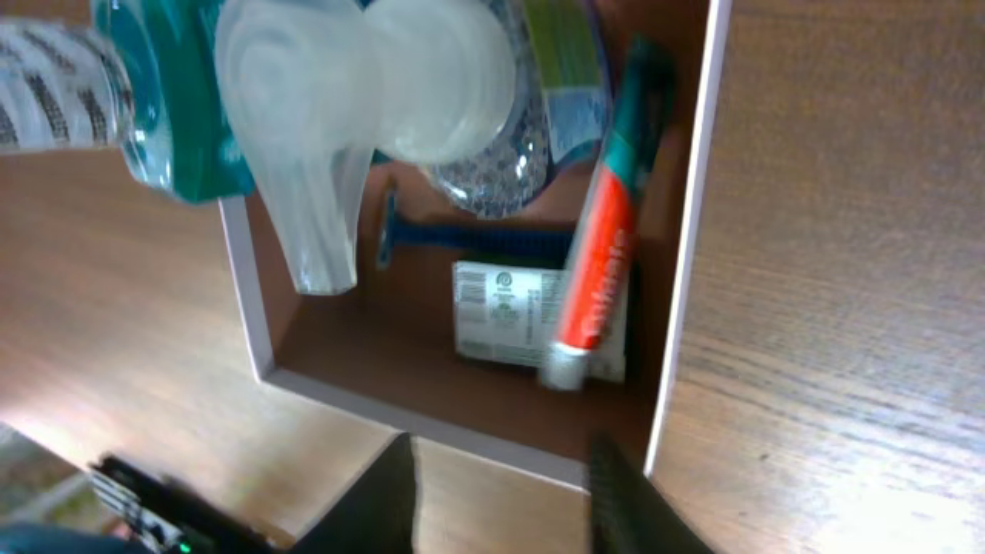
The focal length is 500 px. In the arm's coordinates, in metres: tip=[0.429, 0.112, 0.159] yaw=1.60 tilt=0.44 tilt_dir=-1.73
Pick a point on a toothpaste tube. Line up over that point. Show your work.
Toothpaste tube: pixel (601, 256)
Where the gripper would land: (622, 265)
Gap right in the picture ≈ -0.008 m
Gap up in the picture ≈ 0.004 m
Picture right, in the arm's axes = (cos(yaw), sin(yaw)) = (cos(1.60), sin(1.60)) = (-0.029, 1.000)
Picture up, in the arm's axes = (-sin(yaw), cos(yaw)) = (-1.000, -0.029)
Move = gap right × picture right + gap up × picture up = -0.008 × (-0.029, 1.000) + 0.004 × (-1.000, -0.029) = (-0.004, -0.008) m
New position = tip + move = (0.429, 0.112) + (-0.004, -0.008) = (0.425, 0.104) m
Distance to move = √((-0.004)² + (-0.008)²) = 0.009 m
Already lined up (within 0.02 m)? 0.009 < 0.02, so yes
